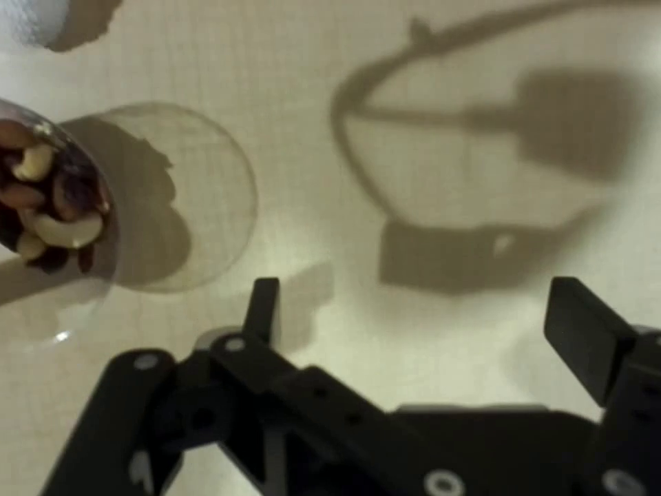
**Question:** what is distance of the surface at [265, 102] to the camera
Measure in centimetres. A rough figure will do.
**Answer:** 23

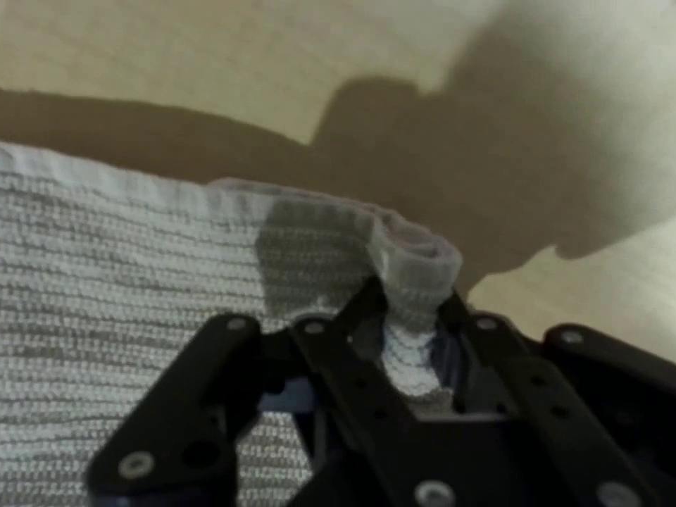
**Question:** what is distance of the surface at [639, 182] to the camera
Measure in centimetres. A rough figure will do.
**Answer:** 17

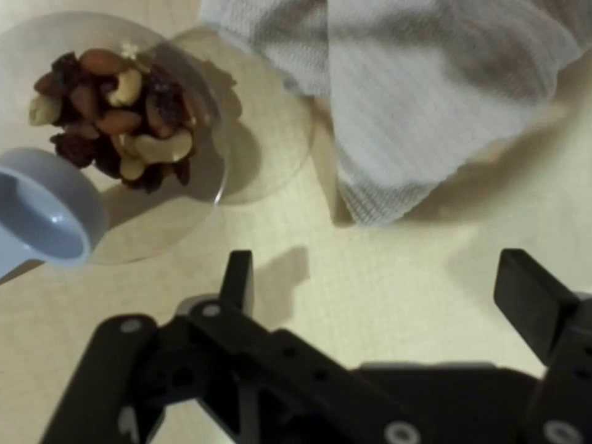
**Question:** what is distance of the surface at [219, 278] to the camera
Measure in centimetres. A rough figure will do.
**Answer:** 26

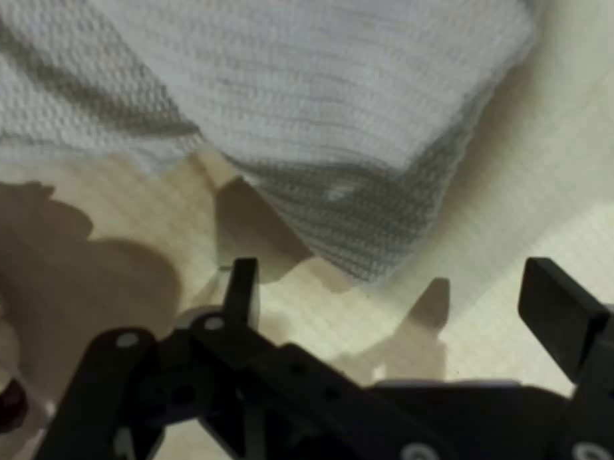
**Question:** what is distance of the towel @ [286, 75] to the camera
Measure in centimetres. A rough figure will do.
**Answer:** 12

